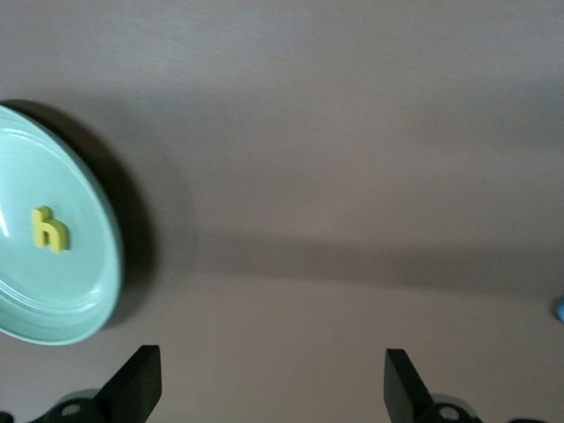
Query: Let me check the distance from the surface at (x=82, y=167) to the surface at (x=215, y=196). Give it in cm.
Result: 8.8 cm
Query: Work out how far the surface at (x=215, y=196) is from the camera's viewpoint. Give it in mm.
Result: 266 mm
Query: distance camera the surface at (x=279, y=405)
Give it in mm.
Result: 317 mm
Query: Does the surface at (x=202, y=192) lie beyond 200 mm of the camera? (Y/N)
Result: Y
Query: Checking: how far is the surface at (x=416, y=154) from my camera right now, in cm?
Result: 22.3 cm
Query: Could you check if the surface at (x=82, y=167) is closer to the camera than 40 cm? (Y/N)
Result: Y
